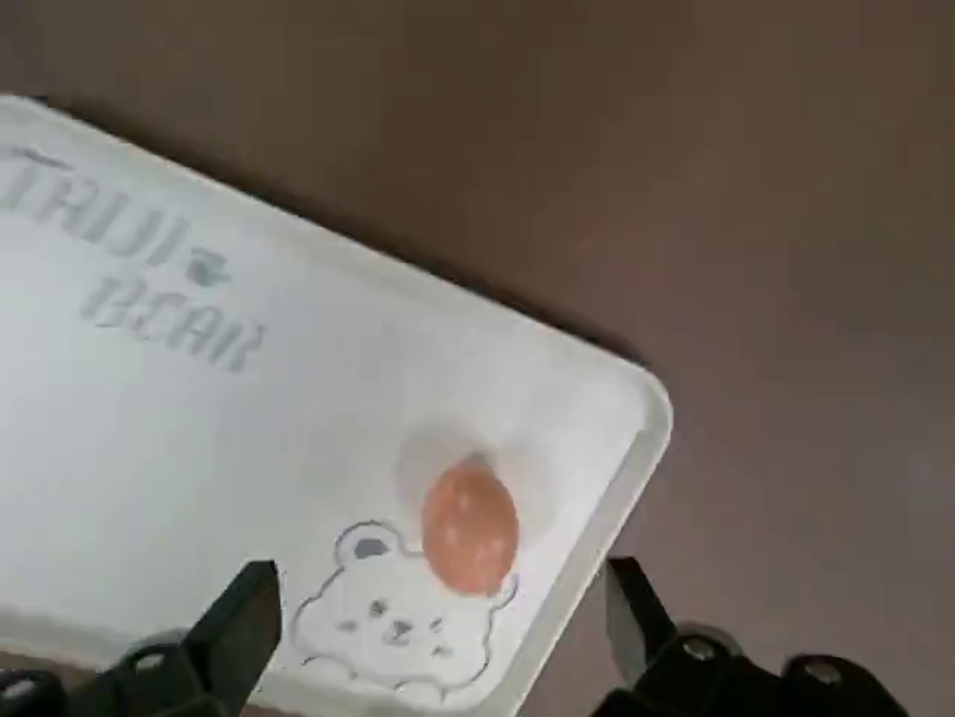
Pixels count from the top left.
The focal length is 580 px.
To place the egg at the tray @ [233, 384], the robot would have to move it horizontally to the left in the image.
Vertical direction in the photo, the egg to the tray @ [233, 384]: up.
